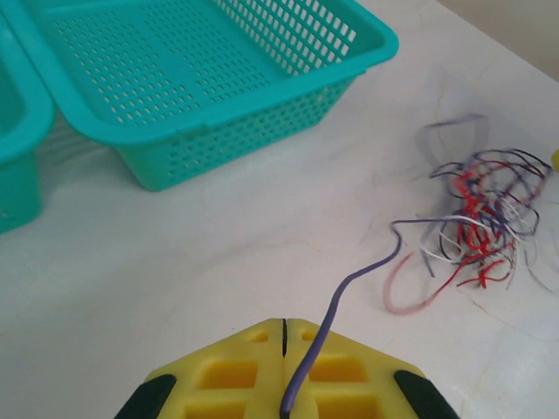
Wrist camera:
Q1. Need depth of point (30, 298) from the camera.
A1. 22.2 cm

Q2. Is point (286, 15) nearer to the point the photo was taken from than point (536, 121)?
A2. yes

Q3. Distance of point (123, 42) from the lens?
A3. 37.4 cm

Q4. Using depth, how far is point (536, 121) from point (30, 298)?
A4. 57.7 cm

Q5. Which of point (434, 258) and point (515, 188) is the camera farther from?
A5. point (515, 188)

Q6. Camera-to-point (275, 131) range?
A6. 30.3 cm

